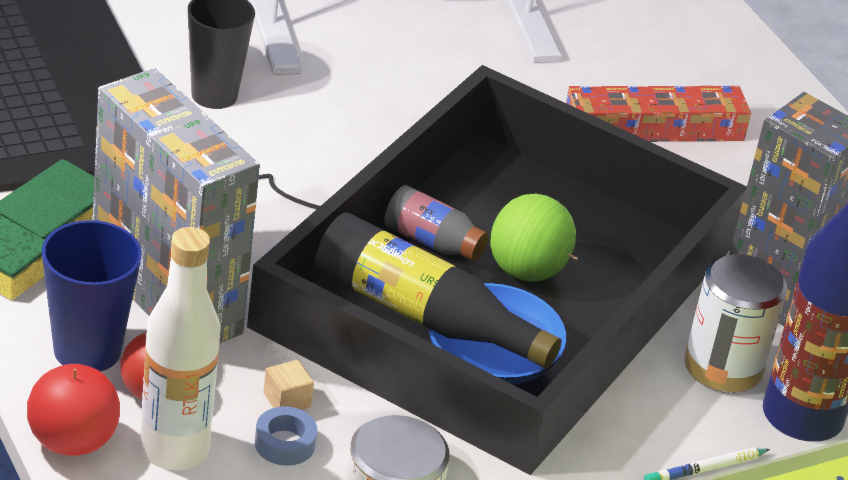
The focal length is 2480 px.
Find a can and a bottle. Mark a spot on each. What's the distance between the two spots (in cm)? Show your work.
Can: at (735, 323), depth ≈ 220.0 cm
Bottle: at (426, 289), depth ≈ 218.0 cm
Offset in the image plane ≈ 27.6 cm
Depth offset = 220.0 - 218.0 = 2.0 cm
Distance = √(offset in the image plane² + depth offset²) = √(27.6² + 2.0²) = 27.7 cm
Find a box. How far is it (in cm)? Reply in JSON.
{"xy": [793, 186], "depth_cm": 225.4}
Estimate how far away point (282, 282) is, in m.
2.19
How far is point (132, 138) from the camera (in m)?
2.15
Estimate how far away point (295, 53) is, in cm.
256.2
